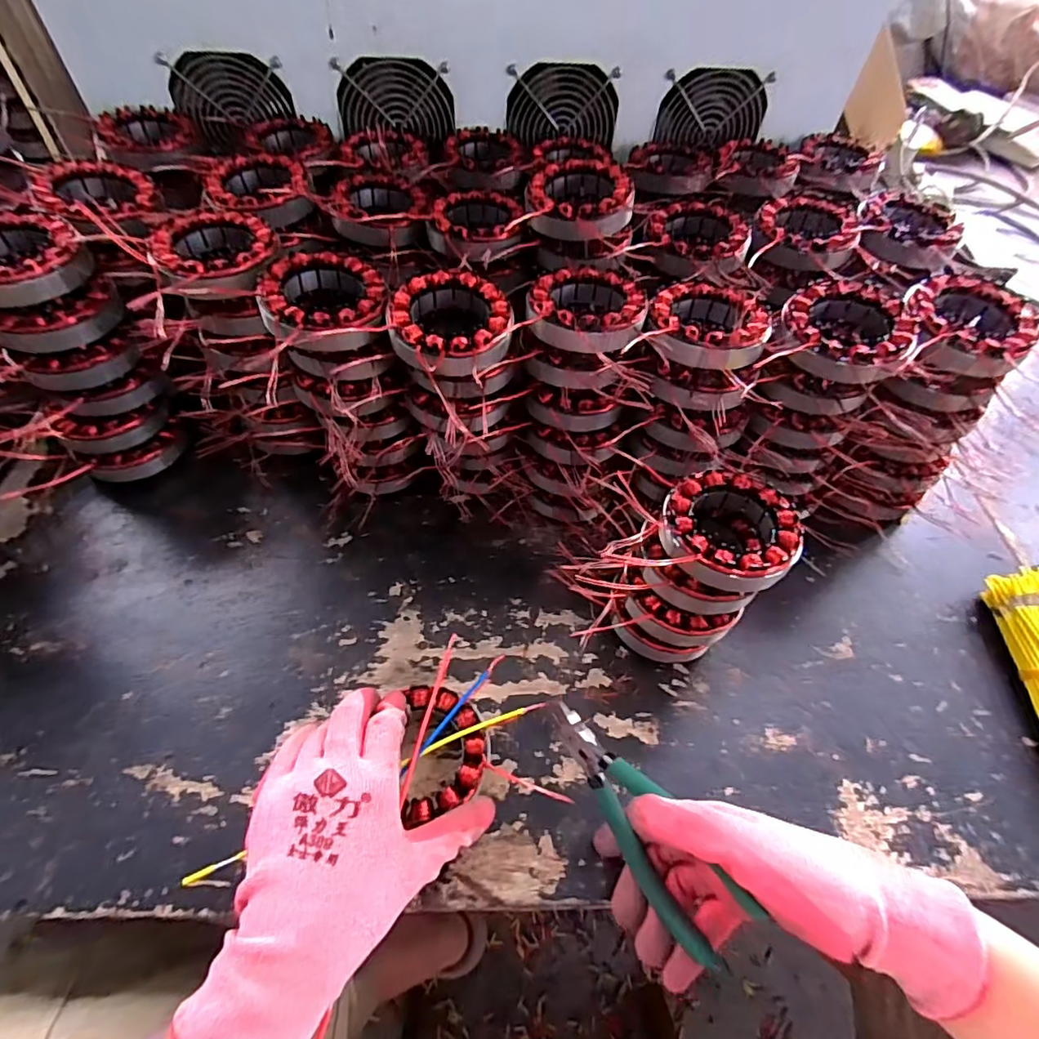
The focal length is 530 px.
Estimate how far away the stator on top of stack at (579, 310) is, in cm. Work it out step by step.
Edges: (525, 310), (647, 310)
Physical size ~ 9.0 cm
Size in pixels = 647 - 525 = 122 px
Depth = focal length * physical size / size in pixels = 530 * 9.0 / 122 = 39.1 cm
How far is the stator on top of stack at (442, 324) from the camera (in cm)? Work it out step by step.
Edges: (387, 324), (513, 324)
Physical size ~ 9.0 cm
Size in pixels = 513 - 387 = 126 px
Depth = focal length * physical size / size in pixels = 530 * 9.0 / 126 = 37.9 cm
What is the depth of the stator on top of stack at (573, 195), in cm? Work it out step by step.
Edges: (525, 200), (634, 200)
Physical size ~ 9.0 cm
Size in pixels = 634 - 525 = 109 px
Depth = focal length * physical size / size in pixels = 530 * 9.0 / 109 = 43.8 cm
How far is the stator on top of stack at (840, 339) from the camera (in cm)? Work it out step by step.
Edges: (782, 332), (916, 332)
Physical size ~ 9.7 cm
Size in pixels = 916 - 782 = 134 px
Depth = focal length * physical size / size in pixels = 530 * 9.7 / 134 = 38.4 cm
